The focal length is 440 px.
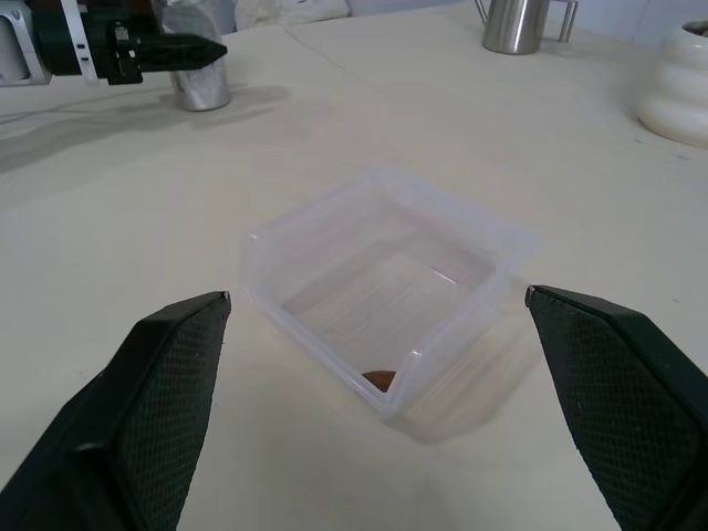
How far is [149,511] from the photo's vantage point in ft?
0.204

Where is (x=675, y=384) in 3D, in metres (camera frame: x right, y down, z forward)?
(0.046, 0.018, 0.061)

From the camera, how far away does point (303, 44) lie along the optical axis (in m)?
0.611

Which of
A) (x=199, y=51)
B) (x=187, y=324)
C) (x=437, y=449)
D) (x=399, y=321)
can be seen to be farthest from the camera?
(x=199, y=51)

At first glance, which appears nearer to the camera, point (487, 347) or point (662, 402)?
point (662, 402)

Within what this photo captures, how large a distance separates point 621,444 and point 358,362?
141mm

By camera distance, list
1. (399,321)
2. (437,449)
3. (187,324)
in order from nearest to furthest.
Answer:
(187,324) < (437,449) < (399,321)

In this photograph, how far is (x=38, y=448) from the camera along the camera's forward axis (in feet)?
0.184

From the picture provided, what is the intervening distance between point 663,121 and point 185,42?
413mm

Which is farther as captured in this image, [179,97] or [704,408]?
[179,97]

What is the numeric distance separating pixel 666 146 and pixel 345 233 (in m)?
0.305

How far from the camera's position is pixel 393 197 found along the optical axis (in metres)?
0.309

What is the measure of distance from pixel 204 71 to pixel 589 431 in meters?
0.415

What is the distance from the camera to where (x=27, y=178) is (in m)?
0.337

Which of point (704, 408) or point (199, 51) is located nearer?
point (704, 408)

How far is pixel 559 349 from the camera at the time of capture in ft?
0.294

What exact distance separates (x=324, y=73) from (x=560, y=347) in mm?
497

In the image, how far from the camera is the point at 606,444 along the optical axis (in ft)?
0.239

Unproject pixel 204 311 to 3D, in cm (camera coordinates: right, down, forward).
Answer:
(-2.9, 1.0, 8.7)

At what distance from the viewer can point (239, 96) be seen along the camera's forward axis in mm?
461

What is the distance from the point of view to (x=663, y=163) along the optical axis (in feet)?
1.162

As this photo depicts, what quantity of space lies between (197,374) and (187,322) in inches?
0.41

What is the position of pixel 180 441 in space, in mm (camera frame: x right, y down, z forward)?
(-28, 30, 72)
